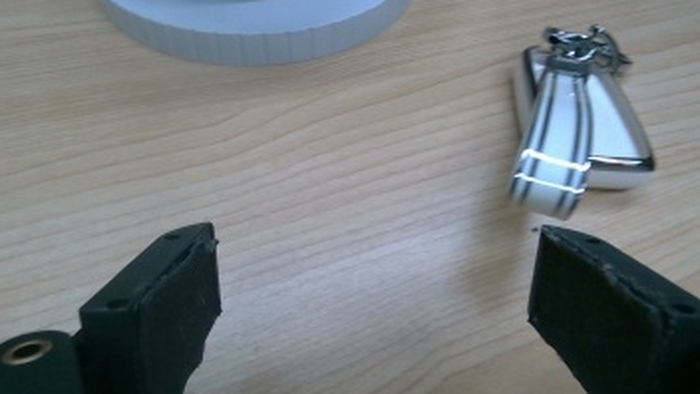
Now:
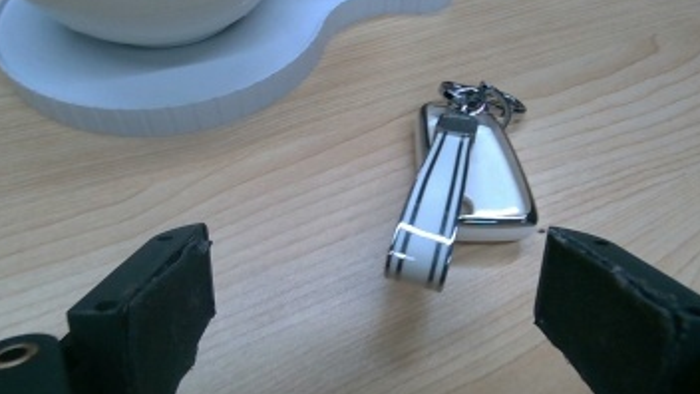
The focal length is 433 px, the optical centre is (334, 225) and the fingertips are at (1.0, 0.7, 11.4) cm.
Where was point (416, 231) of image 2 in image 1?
[544, 158]
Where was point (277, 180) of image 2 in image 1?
[371, 114]
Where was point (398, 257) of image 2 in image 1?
[526, 180]
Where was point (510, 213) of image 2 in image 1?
[626, 158]
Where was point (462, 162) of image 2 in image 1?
[583, 101]
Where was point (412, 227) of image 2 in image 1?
[540, 154]
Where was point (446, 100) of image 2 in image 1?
[550, 46]
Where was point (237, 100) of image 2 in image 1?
[332, 33]
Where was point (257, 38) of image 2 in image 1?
out of view
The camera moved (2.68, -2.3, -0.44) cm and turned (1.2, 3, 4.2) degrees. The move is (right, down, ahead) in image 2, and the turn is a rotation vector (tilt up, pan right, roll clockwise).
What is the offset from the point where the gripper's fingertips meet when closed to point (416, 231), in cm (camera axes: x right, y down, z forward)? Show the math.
Same point in image 1: (544, 158)
Lens distortion: small
Without the rotation = (544, 158) rotated by (-1.2, -3, -4.2) degrees = (511, 155)
Shift in x = 511 - 416 = 95 px
Pixels from centre = 511 - 334 = 177 px
Depth = (focal length * move right - pixels from centre * move ahead) / shift = (433 * 2.68 - 177 * (-0.44)) / 95 = (1160.44 - (-77.88)) / 95 = 1238.32 / 95 = 13.0 cm
Right of the camera = (x - centre x) * depth / focal length = (416 - 334) * 13.0 / 433 = 2.5 cm
Down from the camera = (y - centre y) * depth / focal length = (231 - 225) * 13.0 / 433 = 0.2 cm
Offset = (right, down, depth) - fingertips = (2.5, 0.2, 13.0) - (1.0, 0.7, 11.4) = (1.5, -0.5, 1.6) cm
Between the fingers? no
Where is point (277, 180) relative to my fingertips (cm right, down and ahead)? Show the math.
Same point in image 1: (371, 114)
Lens distortion: small
Without the rotation = (371, 114) rotated by (-1.2, -3, -4.2) degrees = (340, 122)
Shift in x = 340 - 277 = 63 px
Pixels from centre = 340 - 334 = 6 px
Depth = (focal length * move right - pixels from centre * move ahead) / shift = (433 * 2.68 - 6 * (-0.44)) / 63 = (1160.44 - (-2.64)) / 63 = 1163.08 / 63 = 18.5 cm
Right of the camera = (x - centre x) * depth / focal length = (277 - 334) * 18.5 / 433 = -2.4 cm
Down from the camera = (y - centre y) * depth / focal length = (180 - 225) * 18.5 / 433 = -1.9 cm
Offset = (right, down, depth) - fingertips = (-2.4, -1.9, 18.5) - (1.0, 0.7, 11.4) = (-3.4, -2.6, 7.1) cm
Between the fingers? no
